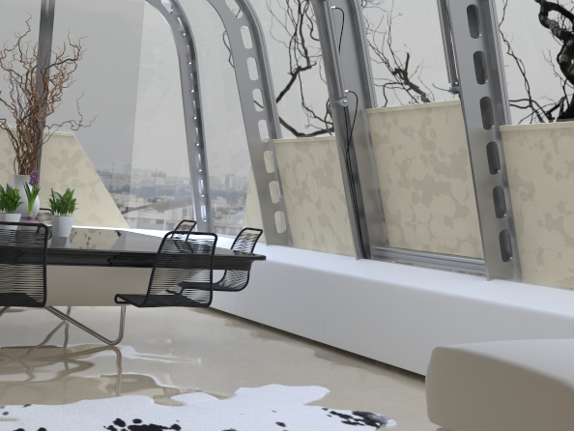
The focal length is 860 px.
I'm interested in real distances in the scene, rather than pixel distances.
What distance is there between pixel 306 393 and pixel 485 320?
46.2 inches

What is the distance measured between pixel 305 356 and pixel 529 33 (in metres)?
2.86

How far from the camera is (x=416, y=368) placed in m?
5.74

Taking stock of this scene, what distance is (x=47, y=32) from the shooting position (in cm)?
900

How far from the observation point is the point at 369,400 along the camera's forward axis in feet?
16.6

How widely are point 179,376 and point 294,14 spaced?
3.48 m

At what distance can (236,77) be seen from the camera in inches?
315

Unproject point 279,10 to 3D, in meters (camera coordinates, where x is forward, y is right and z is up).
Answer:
(7.59, -0.06, 1.82)

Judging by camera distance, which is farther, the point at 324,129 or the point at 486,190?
the point at 324,129

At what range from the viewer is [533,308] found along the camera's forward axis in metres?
4.85

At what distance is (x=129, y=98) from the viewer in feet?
30.9

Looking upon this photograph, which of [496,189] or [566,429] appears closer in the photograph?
[566,429]

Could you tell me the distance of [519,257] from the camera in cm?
565

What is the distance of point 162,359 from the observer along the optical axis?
5.93 meters

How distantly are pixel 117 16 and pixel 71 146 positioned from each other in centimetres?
147

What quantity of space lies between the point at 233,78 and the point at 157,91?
1138 millimetres

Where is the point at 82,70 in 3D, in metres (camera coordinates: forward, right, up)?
(9.22, -2.16, 1.54)

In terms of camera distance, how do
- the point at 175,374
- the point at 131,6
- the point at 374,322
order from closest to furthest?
the point at 175,374 < the point at 374,322 < the point at 131,6

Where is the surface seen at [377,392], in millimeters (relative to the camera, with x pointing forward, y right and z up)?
(5293, 560, -1095)

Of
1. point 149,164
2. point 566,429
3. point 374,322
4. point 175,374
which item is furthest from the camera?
point 149,164

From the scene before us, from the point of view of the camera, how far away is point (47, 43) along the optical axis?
29.6 ft

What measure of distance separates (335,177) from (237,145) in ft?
6.36

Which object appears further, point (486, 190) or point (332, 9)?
point (332, 9)
